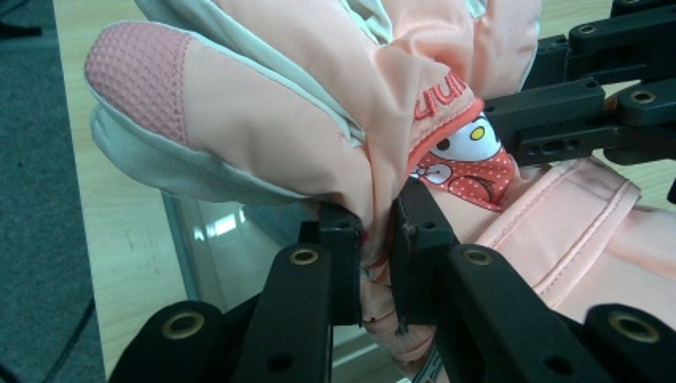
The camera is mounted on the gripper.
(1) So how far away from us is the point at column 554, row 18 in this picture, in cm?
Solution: around 48.3 cm
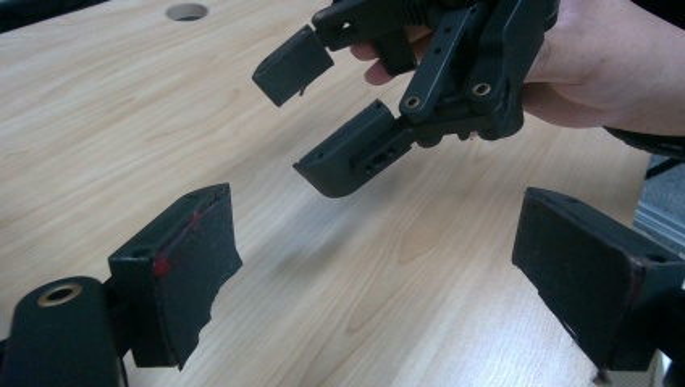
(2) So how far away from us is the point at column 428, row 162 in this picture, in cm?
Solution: around 30.3 cm
